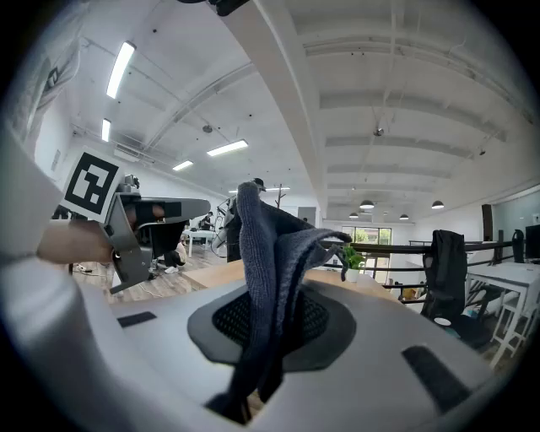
What distance is the spot at pixel 273,188 from the camera at?
roughly 6.14m
How far does the camera sit from the spot at pixel 251,117?
roughly 2.69m
In this picture, how far from the camera is the spot at pixel 201,144?
roughly 3.61m
which is deeper the spot at pixel 157,267 or the spot at pixel 222,186
the spot at pixel 222,186
Is the spot at pixel 164,271 set back farther from the camera than the spot at pixel 250,286? Write 1 for yes and 0 for no.
1
